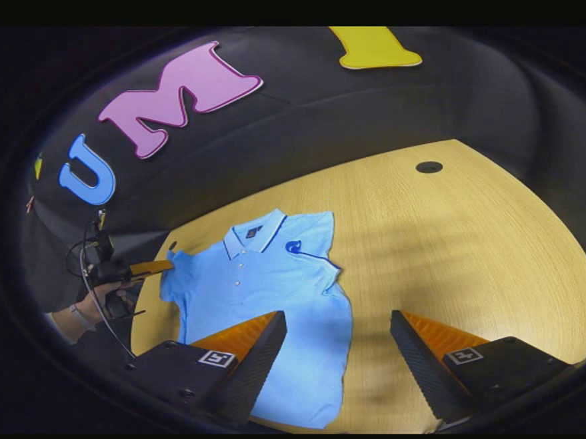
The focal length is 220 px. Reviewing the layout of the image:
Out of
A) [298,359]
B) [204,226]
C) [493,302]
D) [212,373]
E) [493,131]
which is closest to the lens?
[212,373]

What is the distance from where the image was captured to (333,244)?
1.153 ft

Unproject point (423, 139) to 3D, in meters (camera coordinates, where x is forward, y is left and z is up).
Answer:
(0.460, -0.340, 0.258)

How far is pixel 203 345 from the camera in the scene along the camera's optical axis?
88 millimetres

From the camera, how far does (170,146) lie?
47.2 cm

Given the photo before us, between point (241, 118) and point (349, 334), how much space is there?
0.51m

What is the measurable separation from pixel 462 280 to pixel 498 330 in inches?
3.65

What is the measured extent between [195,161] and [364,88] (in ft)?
1.55

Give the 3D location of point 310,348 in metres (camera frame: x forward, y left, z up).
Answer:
(0.230, -0.014, -0.189)

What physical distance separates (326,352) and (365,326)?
6.3 centimetres

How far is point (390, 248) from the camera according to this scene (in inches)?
11.37

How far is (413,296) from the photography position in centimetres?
21.6

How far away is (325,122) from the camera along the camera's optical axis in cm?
45.2

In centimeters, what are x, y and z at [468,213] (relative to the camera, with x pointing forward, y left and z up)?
(25.5, -27.7, 1.6)

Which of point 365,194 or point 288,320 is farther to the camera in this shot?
point 365,194

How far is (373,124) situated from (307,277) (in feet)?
1.40

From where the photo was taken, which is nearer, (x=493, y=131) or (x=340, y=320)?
(x=340, y=320)

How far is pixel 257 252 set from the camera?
0.43 meters

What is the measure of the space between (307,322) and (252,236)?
28.0cm

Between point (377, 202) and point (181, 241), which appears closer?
point (377, 202)

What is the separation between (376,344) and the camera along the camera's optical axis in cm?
19.5

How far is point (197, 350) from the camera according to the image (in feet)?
0.24

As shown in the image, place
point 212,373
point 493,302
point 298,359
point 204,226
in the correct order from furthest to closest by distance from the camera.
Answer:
1. point 204,226
2. point 298,359
3. point 493,302
4. point 212,373
